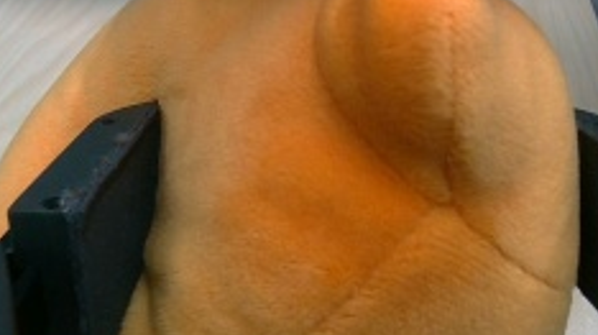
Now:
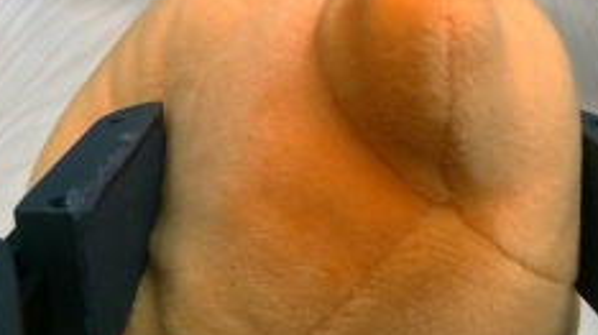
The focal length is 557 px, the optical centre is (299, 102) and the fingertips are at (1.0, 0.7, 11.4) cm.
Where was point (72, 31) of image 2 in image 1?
[30, 50]
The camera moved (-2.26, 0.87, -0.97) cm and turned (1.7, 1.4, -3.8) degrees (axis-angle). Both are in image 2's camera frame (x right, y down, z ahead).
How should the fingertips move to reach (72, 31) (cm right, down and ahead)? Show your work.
Match in image 1: (30, 50)
Lens distortion: small
Without the rotation = (30, 50) rotated by (-1.7, -1.4, 3.8) degrees = (17, 48)
Disparity in x = 17 − 72 = -55 px
Pixels from centre = 17 − 299 = -282 px
Depth = (focal length × move right − pixels from centre × move ahead) ÷ disparity = (557 × (-2.26) − (-282) × (-0.97)) ÷ (-55) = (-1258.82 − 273.54) ÷ (-55) = -1532.36 ÷ (-55) = 27.9 cm
Right of the camera = (x − centre x) × depth ÷ focal length = (72 − 299) × 27.9 ÷ 557 = -11.4 cm
Down from the camera = (y − centre y) × depth ÷ focal length = (31 − 102) × 27.9 ÷ 557 = -3.6 cm
Offset = (right, down, depth) − fingertips = (-11.4, -3.6, 27.9) − (1.0, 0.7, 11.4) = (-12.4, -4.3, 16.5) cm
Would closing now pinch that exact spot? no
